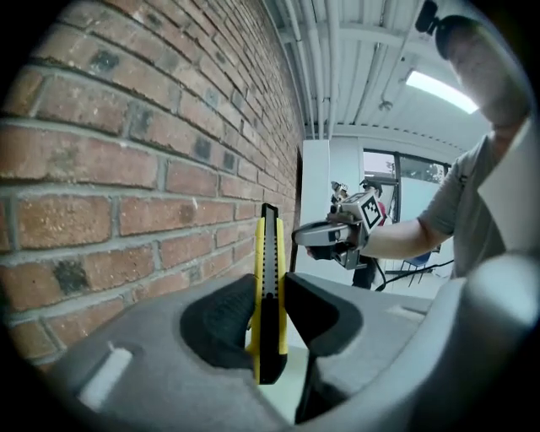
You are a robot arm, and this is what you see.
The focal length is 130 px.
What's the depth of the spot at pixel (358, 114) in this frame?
162.4cm
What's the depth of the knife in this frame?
10.2cm
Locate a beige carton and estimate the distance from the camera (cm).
Not in view
